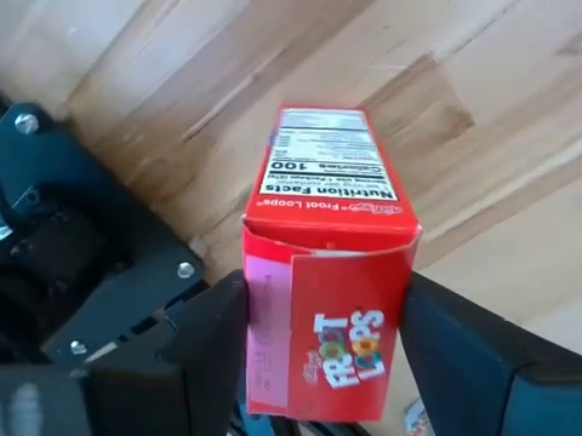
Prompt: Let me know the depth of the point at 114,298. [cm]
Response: 22.9 centimetres.

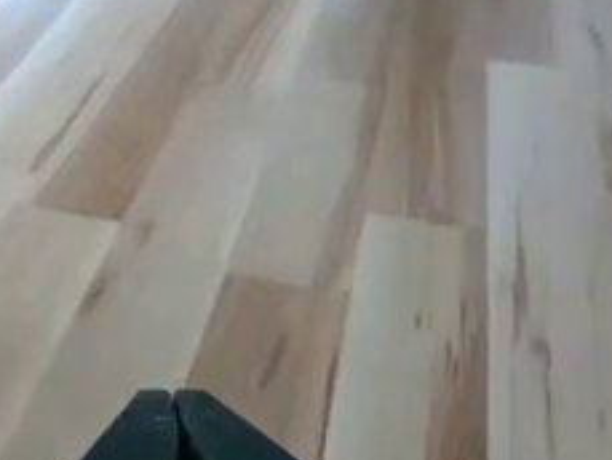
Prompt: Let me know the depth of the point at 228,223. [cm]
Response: 33.2 centimetres.

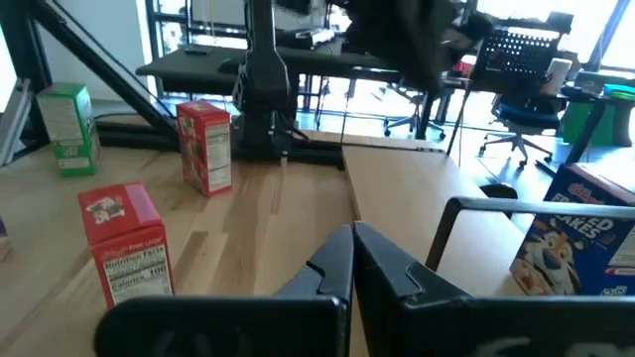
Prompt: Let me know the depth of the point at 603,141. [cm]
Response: 347.9 centimetres.

